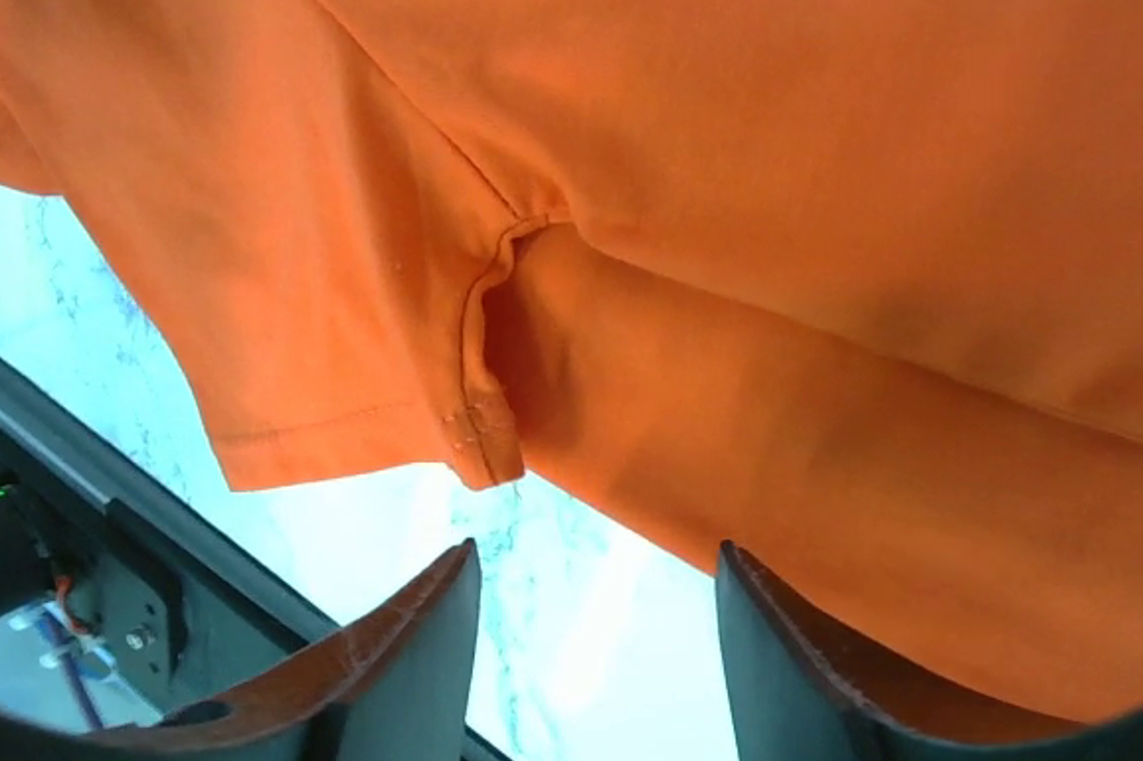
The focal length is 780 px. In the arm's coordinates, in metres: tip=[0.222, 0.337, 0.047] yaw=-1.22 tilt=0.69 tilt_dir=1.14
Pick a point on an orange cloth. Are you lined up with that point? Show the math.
Orange cloth: at (843, 277)
Going straight down, the gripper lands at: (662, 505)
Offset right in the picture ≈ 0.035 m
Offset up in the picture ≈ 0.054 m
Picture right, in the arm's axes = (cos(yaw), sin(yaw)) = (cos(-1.22), sin(-1.22)) = (0.344, -0.939)
Picture up, in the arm's axes = (-sin(yaw), cos(yaw)) = (0.939, 0.344)
Move = offset right × picture right + offset up × picture up = 0.035 × (0.344, -0.939) + 0.054 × (0.939, 0.344) = (0.063, -0.014) m
New position = tip + move = (0.222, 0.337) + (0.063, -0.014) = (0.285, 0.323) m
Length of the move = √(0.063² + (-0.014)²) = 0.065 m
Lined up (within 0.02 m)? 0.065 ≥ 0.02, so no
